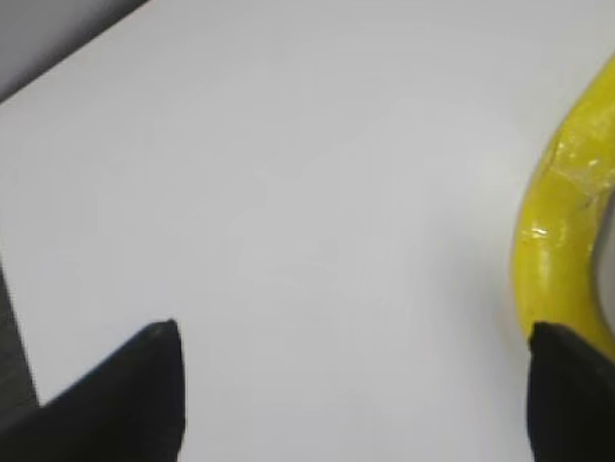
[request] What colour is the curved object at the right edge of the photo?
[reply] Yellow
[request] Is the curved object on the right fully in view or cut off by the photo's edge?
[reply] Cut off by the edge
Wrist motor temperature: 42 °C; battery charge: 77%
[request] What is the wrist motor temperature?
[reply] 42 °C
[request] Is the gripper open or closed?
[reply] Open
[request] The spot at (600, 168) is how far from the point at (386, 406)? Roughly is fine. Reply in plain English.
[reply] About 14 cm.
